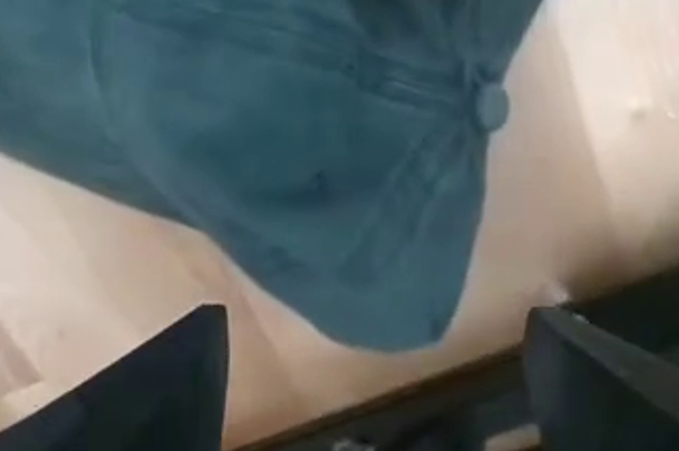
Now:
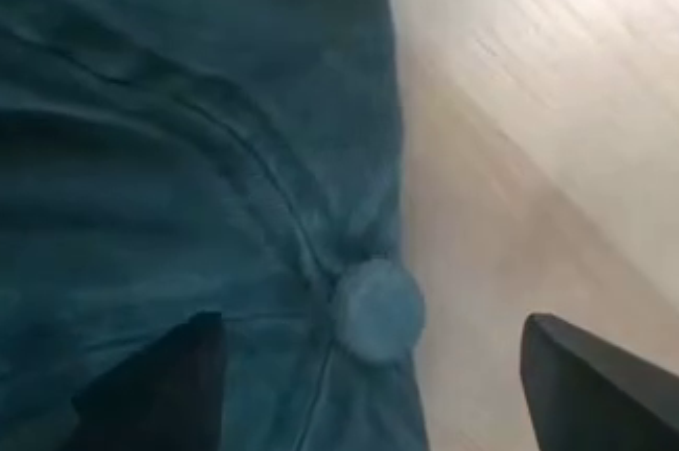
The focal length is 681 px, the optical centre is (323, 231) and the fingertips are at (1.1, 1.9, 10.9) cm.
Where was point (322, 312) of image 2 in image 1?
[465, 99]
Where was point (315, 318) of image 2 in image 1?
[460, 101]
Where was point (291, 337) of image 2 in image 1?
[444, 106]
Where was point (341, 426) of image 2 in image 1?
[454, 154]
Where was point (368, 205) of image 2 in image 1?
[500, 61]
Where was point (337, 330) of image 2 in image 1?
[472, 107]
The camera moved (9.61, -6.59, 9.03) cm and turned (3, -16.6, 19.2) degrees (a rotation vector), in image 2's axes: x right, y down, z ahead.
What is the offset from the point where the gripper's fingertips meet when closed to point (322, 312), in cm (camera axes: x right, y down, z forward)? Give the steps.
Same point in image 1: (465, 99)
Lens distortion: small
Corrected for the turn = (465, 99) rotated by (-3, 16.6, -19.2) degrees = (631, 47)
Parallax in x = 631 - 322 = 309 px
Pixels from centre = 631 - 323 = 308 px
Depth = (focal length * move right - pixels from centre * move ahead) / parallax = (681 * 9.61 - 308 * 9.03) / 309 = (6544.41 - 2781.24) / 309 = 3763.17 / 309 = 12.2 cm
Right of the camera = (x - centre x) * depth / focal length = (322 - 323) * 12.2 / 681 = 0.0 cm
Down from the camera = (y - centre y) * depth / focal length = (312 - 231) * 12.2 / 681 = 1.5 cm
From the fingertips = (right, down, depth) - fingertips = (0.0, 1.5, 12.2) - (1.1, 1.9, 10.9) = (-1.1, -0.4, 1.3) cm
Would closing now pinch that exact spot? maybe
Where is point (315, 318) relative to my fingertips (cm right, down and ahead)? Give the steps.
Same point in image 1: (460, 101)
Lens distortion: small
Corrected for the turn = (460, 101) rotated by (-3, 16.6, -19.2) degrees = (626, 51)
Parallax in x = 626 - 315 = 311 px
Pixels from centre = 626 - 323 = 303 px
Depth = (focal length * move right - pixels from centre * move ahead) / parallax = (681 * 9.61 - 303 * 9.03) / 311 = (6544.41 - 2736.09) / 311 = 3808.32 / 311 = 12.2 cm
Right of the camera = (x - centre x) * depth / focal length = (315 - 323) * 12.2 / 681 = -0.1 cm
Down from the camera = (y - centre y) * depth / focal length = (318 - 231) * 12.2 / 681 = 1.6 cm
From the fingertips = (right, down, depth) - fingertips = (-0.1, 1.6, 12.2) - (1.1, 1.9, 10.9) = (-1.2, -0.3, 1.3) cm
Would closing now pinch that exact spot? maybe
